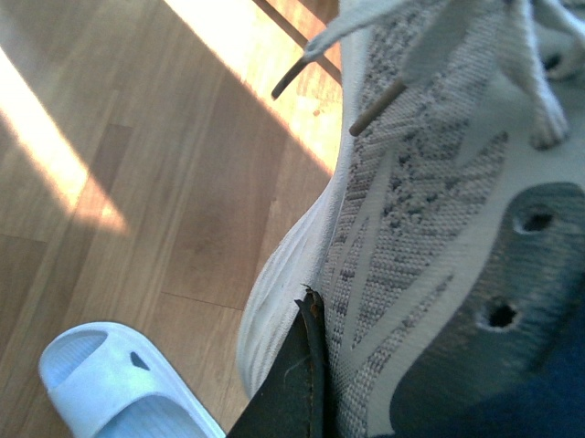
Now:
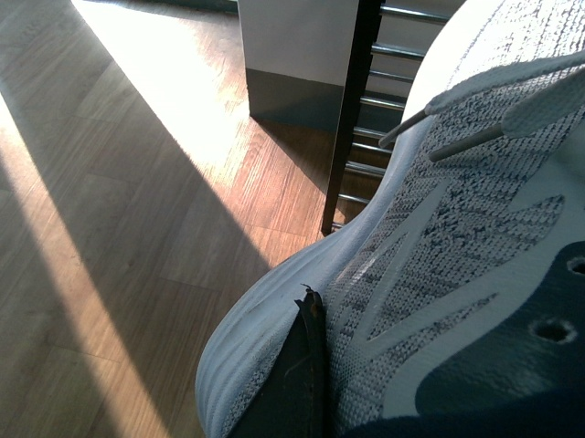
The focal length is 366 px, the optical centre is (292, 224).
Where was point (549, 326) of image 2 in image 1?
on the gripper
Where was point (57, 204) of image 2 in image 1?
out of view
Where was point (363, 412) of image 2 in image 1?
on the gripper
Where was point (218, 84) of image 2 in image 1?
out of view
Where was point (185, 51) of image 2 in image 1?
out of view
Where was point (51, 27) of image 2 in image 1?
out of view
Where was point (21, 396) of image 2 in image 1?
out of view
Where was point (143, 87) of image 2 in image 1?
out of view
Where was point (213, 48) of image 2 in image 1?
out of view
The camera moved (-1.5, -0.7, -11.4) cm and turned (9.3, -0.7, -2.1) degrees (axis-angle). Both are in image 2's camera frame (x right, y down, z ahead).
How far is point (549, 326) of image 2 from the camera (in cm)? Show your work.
Match in image 1: it moves with the camera, so can't triangulate
Estimated depth ≈ 6.1 cm
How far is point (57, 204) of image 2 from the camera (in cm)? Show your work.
Match in image 1: out of view, so can't triangulate
Estimated depth ≈ 65.5 cm
